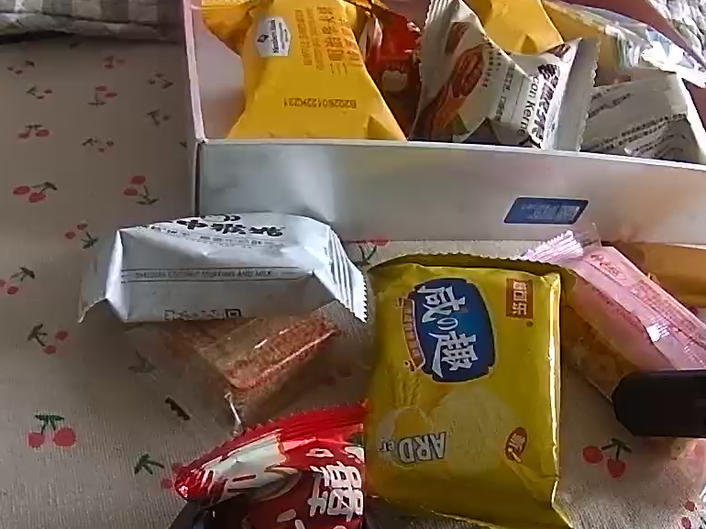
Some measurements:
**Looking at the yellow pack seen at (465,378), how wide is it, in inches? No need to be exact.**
2in.

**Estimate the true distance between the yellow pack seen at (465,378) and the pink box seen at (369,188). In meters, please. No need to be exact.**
0.08m.

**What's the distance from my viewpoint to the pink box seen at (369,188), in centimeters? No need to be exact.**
22cm.

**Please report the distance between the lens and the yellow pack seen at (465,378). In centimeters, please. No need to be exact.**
17cm.

